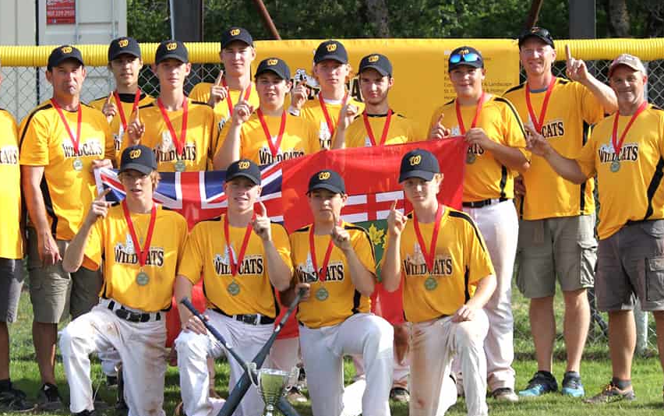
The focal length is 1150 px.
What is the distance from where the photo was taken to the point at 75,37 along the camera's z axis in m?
16.1

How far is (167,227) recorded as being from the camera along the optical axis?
7.39 metres

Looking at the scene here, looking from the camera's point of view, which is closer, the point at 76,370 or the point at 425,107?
the point at 76,370

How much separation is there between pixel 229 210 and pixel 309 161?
0.80 m

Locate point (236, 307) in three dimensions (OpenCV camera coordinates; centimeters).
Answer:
(-61, 63, 729)

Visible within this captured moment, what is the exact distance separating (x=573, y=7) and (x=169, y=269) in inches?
160

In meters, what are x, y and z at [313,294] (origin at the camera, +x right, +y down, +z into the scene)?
(-0.12, 0.55, 7.27)

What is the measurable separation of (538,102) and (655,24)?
54.8 ft

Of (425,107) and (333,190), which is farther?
(425,107)

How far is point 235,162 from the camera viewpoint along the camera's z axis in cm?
718

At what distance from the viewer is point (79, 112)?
7.87 meters

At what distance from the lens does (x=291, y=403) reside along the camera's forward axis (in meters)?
7.91

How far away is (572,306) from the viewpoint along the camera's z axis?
8.21 metres

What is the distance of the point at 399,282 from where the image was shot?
7088mm

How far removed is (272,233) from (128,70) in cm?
171

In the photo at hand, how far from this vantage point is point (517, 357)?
9.38m

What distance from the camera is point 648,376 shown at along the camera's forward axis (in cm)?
850

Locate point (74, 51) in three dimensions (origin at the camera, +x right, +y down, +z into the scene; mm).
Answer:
(-1767, -1072, 7835)

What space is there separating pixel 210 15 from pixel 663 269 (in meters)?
19.6

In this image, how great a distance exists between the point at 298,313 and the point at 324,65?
1800 millimetres
